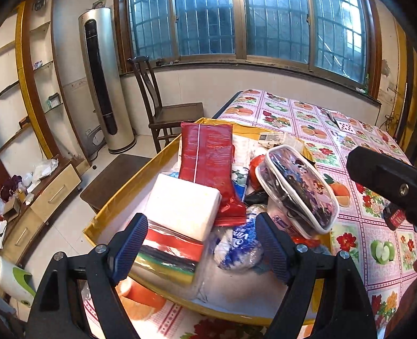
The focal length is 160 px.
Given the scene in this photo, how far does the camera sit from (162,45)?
1.399 m

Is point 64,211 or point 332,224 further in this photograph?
point 64,211

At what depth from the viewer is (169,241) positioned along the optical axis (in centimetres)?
13.8

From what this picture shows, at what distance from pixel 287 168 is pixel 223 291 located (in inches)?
5.04

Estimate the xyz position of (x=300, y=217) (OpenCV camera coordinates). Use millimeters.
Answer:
(78, 41, 120)

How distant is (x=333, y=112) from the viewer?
0.499 m

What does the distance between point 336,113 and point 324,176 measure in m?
0.453

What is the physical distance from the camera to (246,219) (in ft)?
0.534

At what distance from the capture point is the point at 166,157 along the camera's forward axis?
9.26 inches

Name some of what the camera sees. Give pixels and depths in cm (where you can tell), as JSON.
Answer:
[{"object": "white tissue pack", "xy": [182, 206], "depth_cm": 14.2}, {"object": "long red foil pack", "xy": [209, 155], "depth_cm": 20.0}, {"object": "table", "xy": [369, 236]}]

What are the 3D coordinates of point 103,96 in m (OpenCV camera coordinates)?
(-1.045, -0.738, 1.300)

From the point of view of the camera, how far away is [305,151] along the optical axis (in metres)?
0.269

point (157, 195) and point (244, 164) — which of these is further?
point (244, 164)

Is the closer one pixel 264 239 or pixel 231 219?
pixel 264 239

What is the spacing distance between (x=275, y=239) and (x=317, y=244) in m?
0.082

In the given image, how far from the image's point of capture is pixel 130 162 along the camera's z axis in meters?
0.787

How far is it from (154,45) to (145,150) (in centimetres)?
125.8

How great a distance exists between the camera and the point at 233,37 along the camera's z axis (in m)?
1.168
